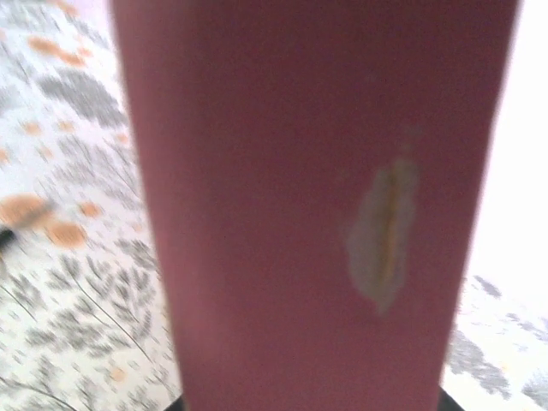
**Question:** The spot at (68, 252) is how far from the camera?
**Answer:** 33.0 centimeters.

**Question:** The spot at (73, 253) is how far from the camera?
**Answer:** 33.2 centimeters.

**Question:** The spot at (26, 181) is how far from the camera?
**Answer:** 36.3 centimeters.

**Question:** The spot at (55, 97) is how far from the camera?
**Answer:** 47.1 centimeters.

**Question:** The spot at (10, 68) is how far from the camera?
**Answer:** 47.4 centimeters.

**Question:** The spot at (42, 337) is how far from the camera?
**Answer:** 27.3 centimeters.

